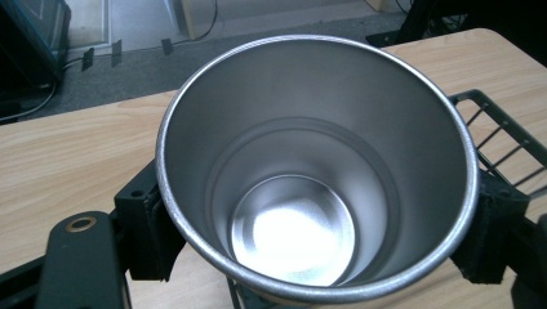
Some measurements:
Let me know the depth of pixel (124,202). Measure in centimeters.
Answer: 6.7
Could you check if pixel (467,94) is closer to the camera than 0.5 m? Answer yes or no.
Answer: Yes
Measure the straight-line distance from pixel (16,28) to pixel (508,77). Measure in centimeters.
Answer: 143.6
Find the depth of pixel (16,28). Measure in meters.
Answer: 0.999
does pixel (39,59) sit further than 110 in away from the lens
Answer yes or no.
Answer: No
